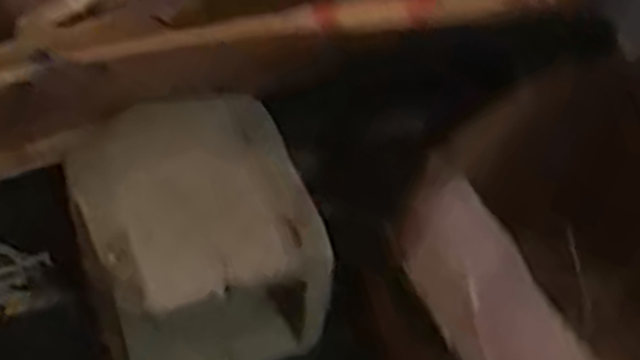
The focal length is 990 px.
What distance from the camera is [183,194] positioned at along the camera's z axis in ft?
2.840

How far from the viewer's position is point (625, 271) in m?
1.003

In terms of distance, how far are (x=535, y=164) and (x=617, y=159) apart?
8.1 centimetres

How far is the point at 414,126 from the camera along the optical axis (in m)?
1.279

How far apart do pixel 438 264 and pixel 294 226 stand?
14.3 centimetres

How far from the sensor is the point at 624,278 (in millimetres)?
1005

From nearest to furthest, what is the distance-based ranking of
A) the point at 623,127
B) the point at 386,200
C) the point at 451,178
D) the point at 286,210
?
the point at 451,178, the point at 286,210, the point at 623,127, the point at 386,200

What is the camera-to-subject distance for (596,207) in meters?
0.988

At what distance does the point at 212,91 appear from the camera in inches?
36.30

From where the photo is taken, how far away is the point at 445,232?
2.360ft

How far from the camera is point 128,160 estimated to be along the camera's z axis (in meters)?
0.883

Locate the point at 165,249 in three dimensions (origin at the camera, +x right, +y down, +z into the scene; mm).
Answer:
(-133, 60, 848)

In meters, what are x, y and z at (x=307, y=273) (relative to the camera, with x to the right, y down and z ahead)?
(-0.011, 0.079, 0.839)

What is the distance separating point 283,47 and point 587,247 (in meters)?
0.383

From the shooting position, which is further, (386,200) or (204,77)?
(386,200)

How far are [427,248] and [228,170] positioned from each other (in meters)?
0.206

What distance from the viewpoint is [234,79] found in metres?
0.918

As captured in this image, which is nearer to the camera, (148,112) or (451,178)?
(451,178)

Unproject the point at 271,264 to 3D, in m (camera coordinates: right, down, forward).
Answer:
(-0.041, 0.071, 0.828)

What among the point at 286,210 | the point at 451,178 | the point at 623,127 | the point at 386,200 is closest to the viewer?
the point at 451,178

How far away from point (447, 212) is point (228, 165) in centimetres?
23.0

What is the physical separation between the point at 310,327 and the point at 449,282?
0.195 metres

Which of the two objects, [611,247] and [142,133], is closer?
[142,133]
